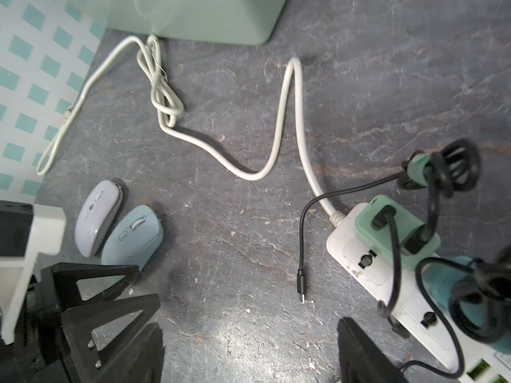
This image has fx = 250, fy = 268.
What's the depth of the white power strip near x=409, y=304 in this frame (centimeters)?
Answer: Roughly 17.3 cm.
What's the left-right separation from the fingertips to the lavender mouse near x=98, y=217 (centimeters)?
Answer: Left: 21.5 cm.
Does the white power strip near x=409, y=304 lie left or right of the jaws?
Answer: Right.
How far in the gripper's pointing direction does the lavender mouse near x=98, y=217 lie beyond the fingertips (centimeters)?
Answer: Roughly 24.7 cm.
